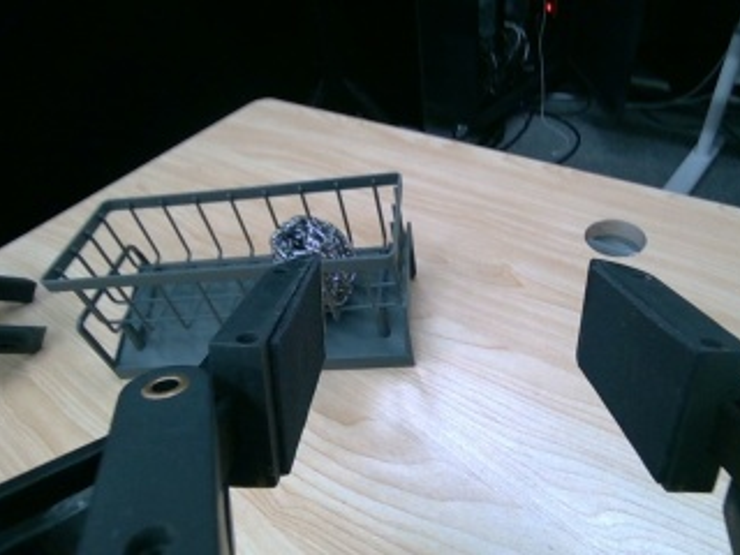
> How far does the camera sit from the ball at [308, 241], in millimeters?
319 mm
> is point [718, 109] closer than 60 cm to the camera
No
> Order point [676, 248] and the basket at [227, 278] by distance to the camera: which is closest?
The basket at [227, 278]
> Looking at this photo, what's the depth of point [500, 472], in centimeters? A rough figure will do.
29 cm
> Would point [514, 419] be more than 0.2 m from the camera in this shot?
Yes
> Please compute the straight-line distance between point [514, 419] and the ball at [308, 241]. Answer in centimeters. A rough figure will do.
17 cm
